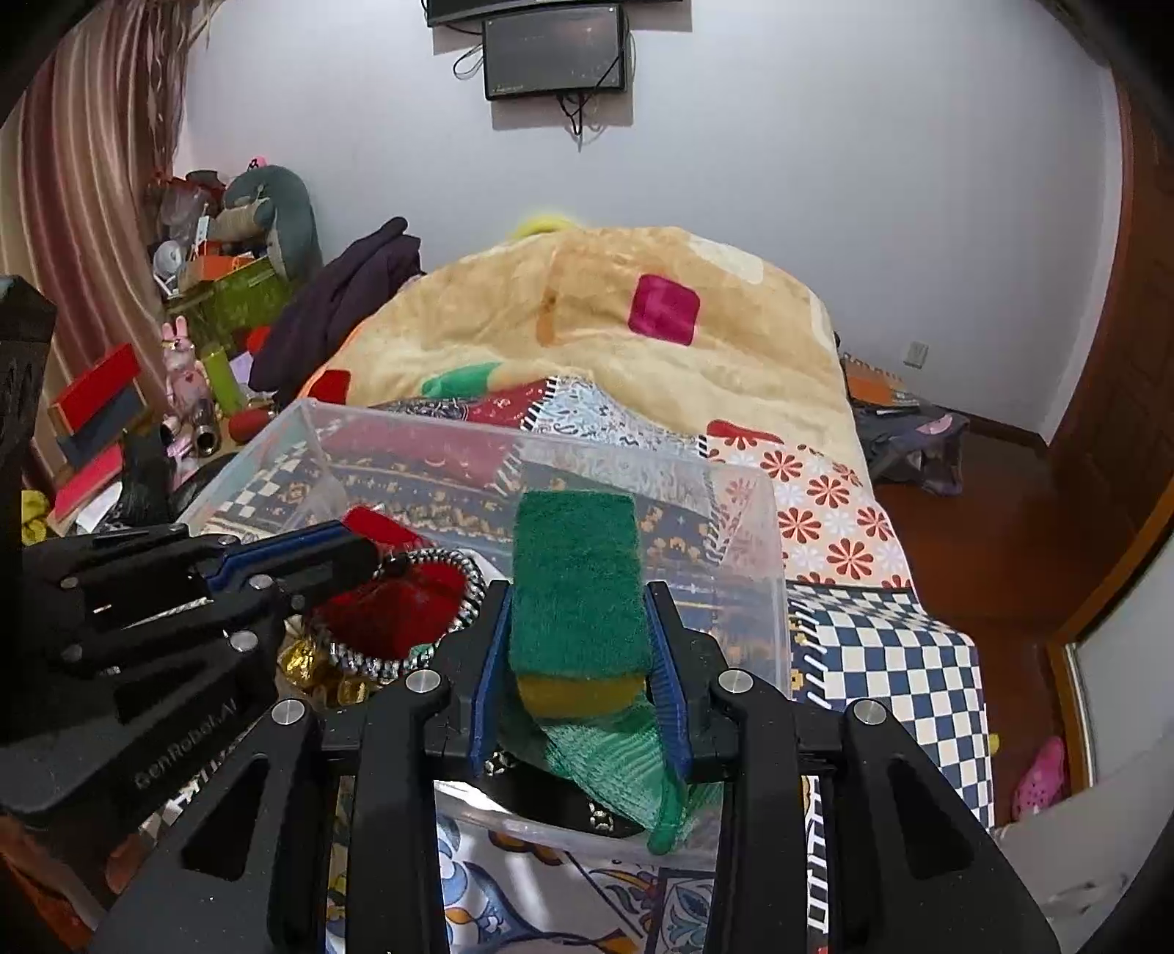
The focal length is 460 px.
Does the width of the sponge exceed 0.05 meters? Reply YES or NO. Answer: NO
